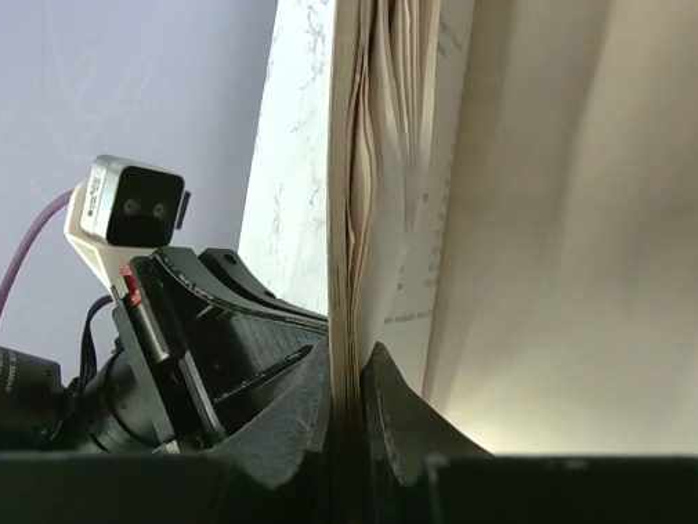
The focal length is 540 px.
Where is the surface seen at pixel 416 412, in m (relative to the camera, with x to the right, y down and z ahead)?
(0.012, 0.026, 0.092)

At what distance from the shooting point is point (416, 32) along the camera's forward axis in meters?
0.134

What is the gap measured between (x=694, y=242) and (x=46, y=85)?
1.840ft

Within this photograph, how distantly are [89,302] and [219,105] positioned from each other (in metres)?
0.268

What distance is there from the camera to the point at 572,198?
0.249 m

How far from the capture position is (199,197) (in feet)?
2.092

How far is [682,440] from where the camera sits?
20.2 centimetres

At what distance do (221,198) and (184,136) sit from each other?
0.274ft

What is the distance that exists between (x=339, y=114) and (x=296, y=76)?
0.402 metres

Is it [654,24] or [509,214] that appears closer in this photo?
[654,24]

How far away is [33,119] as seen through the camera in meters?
0.535

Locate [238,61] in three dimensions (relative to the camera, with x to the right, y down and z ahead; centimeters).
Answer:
(-12.2, -22.1, 60.3)

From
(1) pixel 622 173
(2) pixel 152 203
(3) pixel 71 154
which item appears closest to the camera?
(1) pixel 622 173

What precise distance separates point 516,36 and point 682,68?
0.088 m

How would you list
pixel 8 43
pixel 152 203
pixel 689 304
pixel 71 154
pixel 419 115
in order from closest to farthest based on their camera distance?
pixel 419 115 → pixel 689 304 → pixel 152 203 → pixel 8 43 → pixel 71 154

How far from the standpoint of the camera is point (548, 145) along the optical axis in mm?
262

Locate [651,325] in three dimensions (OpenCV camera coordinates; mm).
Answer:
(123, 26, 214)

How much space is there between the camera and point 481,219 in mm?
299

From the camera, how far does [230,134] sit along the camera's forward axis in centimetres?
62.7

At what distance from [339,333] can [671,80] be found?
178 millimetres

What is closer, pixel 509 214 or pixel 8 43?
pixel 509 214

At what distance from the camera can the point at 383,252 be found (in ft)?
0.453

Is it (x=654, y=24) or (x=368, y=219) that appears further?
(x=654, y=24)
